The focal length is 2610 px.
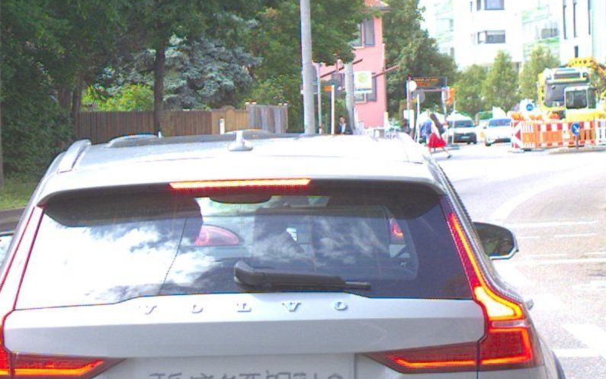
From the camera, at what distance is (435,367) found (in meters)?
6.86

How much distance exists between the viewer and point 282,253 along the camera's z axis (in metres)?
8.66

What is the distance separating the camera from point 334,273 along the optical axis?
880 cm

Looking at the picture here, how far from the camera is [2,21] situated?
54666 millimetres

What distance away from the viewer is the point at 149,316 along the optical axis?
22.6 ft

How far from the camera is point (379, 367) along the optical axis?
6870 mm

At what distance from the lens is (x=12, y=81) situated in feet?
167

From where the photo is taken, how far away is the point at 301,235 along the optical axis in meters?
8.48
